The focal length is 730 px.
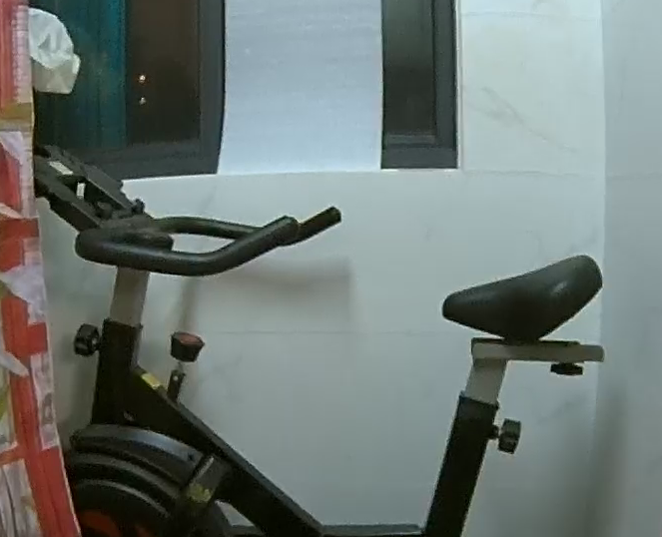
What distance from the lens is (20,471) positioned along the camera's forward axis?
0.962 m

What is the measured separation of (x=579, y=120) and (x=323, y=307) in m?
0.599

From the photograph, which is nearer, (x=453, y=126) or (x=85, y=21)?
(x=453, y=126)

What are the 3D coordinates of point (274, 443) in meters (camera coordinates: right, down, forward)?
(-0.113, 0.343, 1.439)

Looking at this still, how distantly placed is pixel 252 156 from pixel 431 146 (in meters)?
0.368

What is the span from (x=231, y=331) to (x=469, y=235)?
0.491 m

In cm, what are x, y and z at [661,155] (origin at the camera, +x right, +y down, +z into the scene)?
(45.2, -17.0, 95.6)

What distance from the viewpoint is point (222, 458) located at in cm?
117.3

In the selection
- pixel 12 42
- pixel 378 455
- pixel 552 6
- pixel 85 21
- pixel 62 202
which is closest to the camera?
pixel 12 42

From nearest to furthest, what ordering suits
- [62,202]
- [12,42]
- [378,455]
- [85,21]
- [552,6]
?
[12,42]
[62,202]
[552,6]
[378,455]
[85,21]

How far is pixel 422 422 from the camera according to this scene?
1.396 m

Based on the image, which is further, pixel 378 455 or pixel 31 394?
pixel 378 455

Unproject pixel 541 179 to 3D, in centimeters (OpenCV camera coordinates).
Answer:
(38.4, -17.2, 133.5)

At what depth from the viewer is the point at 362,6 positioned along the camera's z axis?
1496mm

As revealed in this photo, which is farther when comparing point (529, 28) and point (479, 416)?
point (529, 28)

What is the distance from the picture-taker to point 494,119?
1337 millimetres

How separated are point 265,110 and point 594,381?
858 mm

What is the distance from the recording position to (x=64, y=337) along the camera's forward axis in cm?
130.6

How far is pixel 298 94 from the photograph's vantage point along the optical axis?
1.525 metres

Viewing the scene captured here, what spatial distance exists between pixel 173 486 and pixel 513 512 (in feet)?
2.236

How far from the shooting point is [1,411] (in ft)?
3.075

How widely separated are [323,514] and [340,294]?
44.2 cm

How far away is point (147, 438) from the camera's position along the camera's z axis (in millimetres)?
1169
